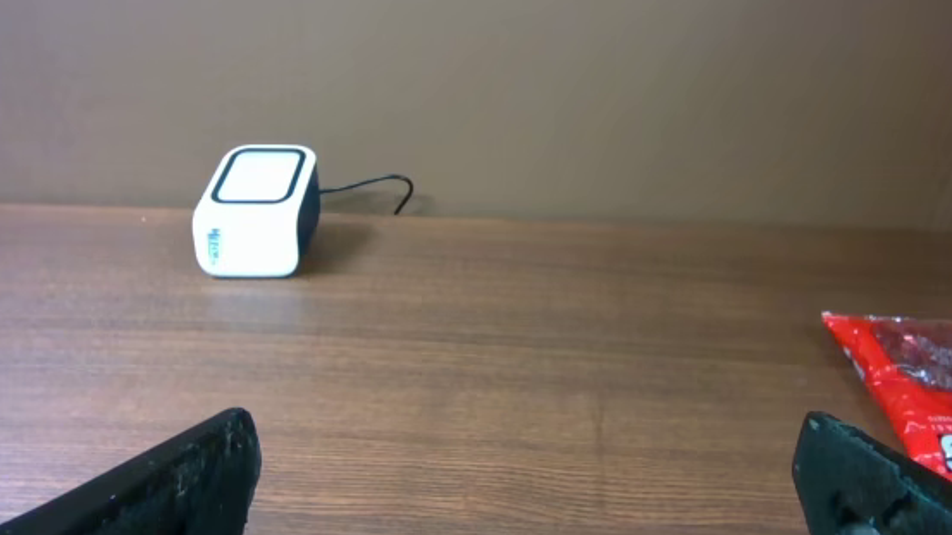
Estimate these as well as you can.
The Euclidean distance from the gripper fingertips to the bag located at [935, 374] is thirty-nine centimetres.
